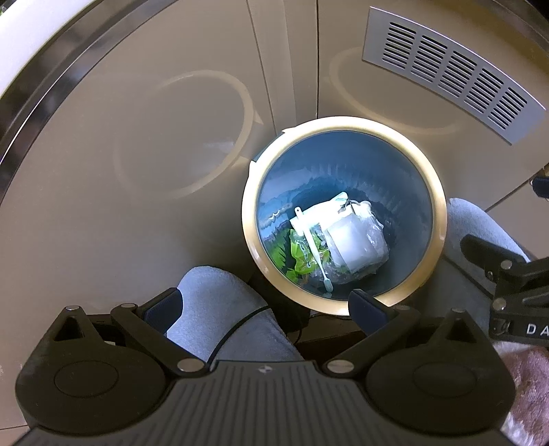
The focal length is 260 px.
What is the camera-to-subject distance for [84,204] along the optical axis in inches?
6.43

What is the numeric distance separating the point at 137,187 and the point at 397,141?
0.328 m

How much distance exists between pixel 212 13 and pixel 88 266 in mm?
256

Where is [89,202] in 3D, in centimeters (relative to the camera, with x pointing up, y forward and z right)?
(2.1, 16.6, -14.2)

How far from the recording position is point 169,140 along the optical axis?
219mm

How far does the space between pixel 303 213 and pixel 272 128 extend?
0.634 ft

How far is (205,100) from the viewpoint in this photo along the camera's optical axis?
0.232 m

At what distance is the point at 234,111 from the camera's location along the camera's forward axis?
0.288m

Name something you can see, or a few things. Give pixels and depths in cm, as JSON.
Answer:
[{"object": "cabinet doors", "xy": [143, 143], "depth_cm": 19.2}, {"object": "bin", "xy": [343, 130], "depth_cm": 34.8}]

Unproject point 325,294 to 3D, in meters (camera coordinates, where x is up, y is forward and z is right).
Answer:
(-0.127, 0.482, 0.112)

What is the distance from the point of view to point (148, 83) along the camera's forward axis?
0.527 ft

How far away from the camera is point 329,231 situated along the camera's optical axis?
1.610 feet

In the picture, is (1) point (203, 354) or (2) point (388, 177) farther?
(2) point (388, 177)

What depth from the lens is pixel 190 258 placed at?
372 millimetres

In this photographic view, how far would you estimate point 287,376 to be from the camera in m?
0.058

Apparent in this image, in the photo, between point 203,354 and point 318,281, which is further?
point 318,281

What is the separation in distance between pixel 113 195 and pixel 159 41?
5.18 inches

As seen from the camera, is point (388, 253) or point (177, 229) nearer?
point (177, 229)
